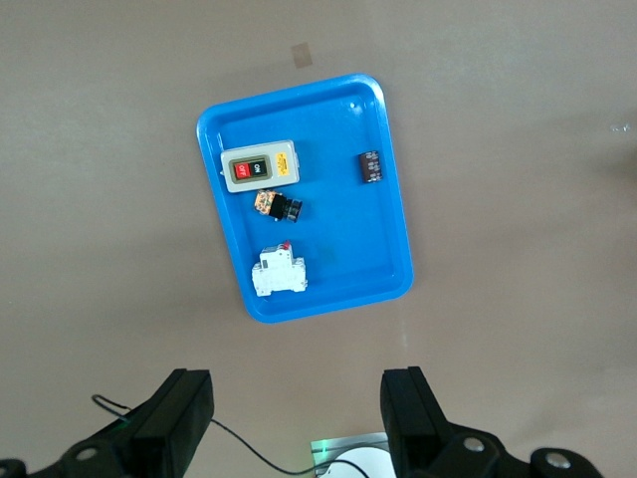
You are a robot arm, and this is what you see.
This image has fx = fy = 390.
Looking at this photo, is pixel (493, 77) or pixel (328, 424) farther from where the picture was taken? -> pixel (328, 424)
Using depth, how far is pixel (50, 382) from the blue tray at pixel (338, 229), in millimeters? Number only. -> 564
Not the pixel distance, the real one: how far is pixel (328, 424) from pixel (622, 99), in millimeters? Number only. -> 690
